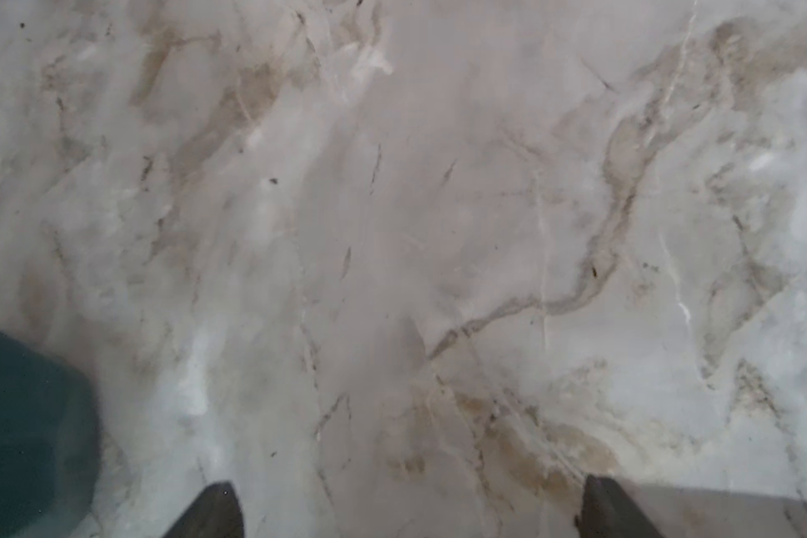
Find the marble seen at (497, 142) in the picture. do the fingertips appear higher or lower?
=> lower
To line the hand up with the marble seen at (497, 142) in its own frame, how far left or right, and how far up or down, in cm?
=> right: 2.2 centimetres and up: 2.9 centimetres
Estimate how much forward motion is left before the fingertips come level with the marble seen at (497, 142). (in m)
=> 0.084 metres
